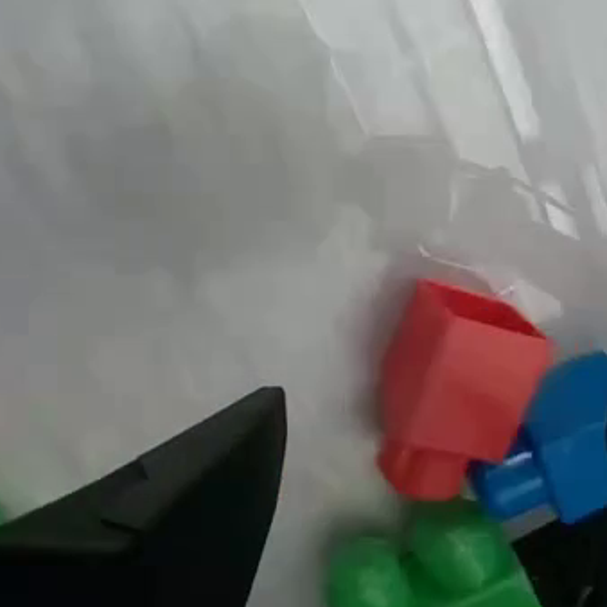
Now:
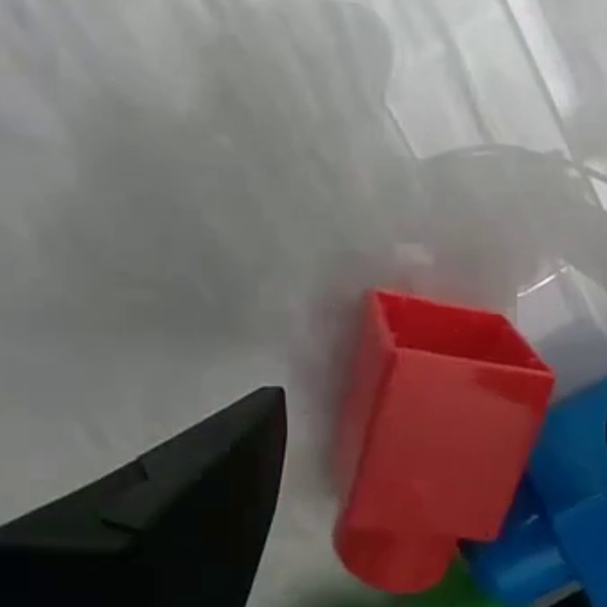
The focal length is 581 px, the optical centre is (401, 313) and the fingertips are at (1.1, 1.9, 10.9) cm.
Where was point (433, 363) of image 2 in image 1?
[476, 327]
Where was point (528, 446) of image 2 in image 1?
[530, 390]
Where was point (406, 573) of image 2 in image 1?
[435, 485]
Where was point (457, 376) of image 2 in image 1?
[490, 337]
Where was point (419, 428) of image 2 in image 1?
[456, 370]
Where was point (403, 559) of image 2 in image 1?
[433, 473]
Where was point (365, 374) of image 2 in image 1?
[406, 333]
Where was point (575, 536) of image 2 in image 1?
[556, 462]
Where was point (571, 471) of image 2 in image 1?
[558, 415]
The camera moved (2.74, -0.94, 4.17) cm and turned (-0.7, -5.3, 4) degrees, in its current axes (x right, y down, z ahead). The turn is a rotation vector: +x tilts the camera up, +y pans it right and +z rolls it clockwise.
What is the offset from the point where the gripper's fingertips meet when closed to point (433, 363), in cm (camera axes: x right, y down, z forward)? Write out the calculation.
In image 1: (476, 327)
Lens distortion: small
With the camera's turn undone = (476, 327) rotated by (0.7, 5.3, -4) degrees = (532, 313)
Parallax in x = 532 - 433 = 99 px
Pixels from centre = 532 - 401 = 131 px
Depth = (focal length * move right - pixels from centre * move ahead) / parallax = (581 * 2.74 - 131 * 4.17) / 99 = (1591.94 - 546.27) / 99 = 1045.67 / 99 = 10.6 cm
Right of the camera = (x - centre x) * depth / focal length = (433 - 401) * 10.6 / 581 = 0.6 cm
Down from the camera = (y - centre y) * depth / focal length = (363 - 313) * 10.6 / 581 = 0.9 cm
Offset = (right, down, depth) - fingertips = (0.6, 0.9, 10.6) - (1.1, 1.9, 10.9) = (-0.5, -1.0, -0.3) cm
Between the fingers? maybe
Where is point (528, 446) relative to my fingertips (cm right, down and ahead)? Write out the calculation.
In image 1: (530, 390)
Lens distortion: small
With the camera's turn undone = (530, 390) rotated by (0.7, 5.3, -4) degrees = (592, 373)
Parallax in y = 373 - 446 = -73 px
Pixels from centre = 373 - 313 = 60 px
Depth = (focal length * move down - pixels from centre * move ahead) / parallax = (581 * (-0.94) - 60 * 4.17) / (-73) = (-546.14 - 250.2) / (-73) = -796.34 / (-73) = 10.9 cm
Right of the camera = (x - centre x) * depth / focal length = (528 - 401) * 10.9 / 581 = 2.4 cm
Down from the camera = (y - centre y) * depth / focal length = (446 - 313) * 10.9 / 581 = 2.5 cm
Offset = (right, down, depth) - fingertips = (2.4, 2.5, 10.9) - (1.1, 1.9, 10.9) = (1.3, 0.6, 0.0) cm
Between the fingers? yes
